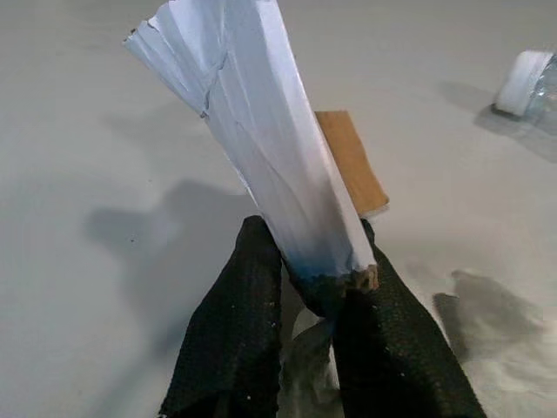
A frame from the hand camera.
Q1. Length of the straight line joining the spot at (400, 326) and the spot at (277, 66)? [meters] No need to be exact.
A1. Straight line: 0.05 meters.

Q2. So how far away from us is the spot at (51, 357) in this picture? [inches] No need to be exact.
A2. About 4 inches.

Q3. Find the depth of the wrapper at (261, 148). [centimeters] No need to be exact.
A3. Around 7 centimeters.

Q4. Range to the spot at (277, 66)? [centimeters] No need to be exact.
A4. About 7 centimeters from the camera.

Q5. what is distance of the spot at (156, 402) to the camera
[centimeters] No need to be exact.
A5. 9 centimeters from the camera.

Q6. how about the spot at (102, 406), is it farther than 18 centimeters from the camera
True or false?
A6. false

